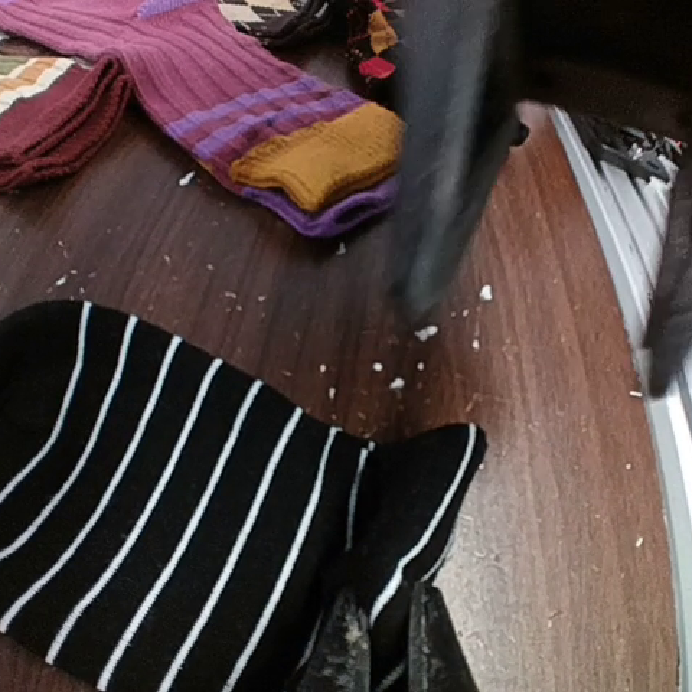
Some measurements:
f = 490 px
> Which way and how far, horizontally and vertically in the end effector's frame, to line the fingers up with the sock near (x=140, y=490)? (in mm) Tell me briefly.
Go 54 mm to the left and 21 mm up.
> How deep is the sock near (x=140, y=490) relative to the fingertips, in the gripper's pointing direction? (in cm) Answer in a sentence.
The approach depth from the fingertips to the sock near (x=140, y=490) is about 1.0 cm.
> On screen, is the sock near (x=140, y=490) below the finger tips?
No.
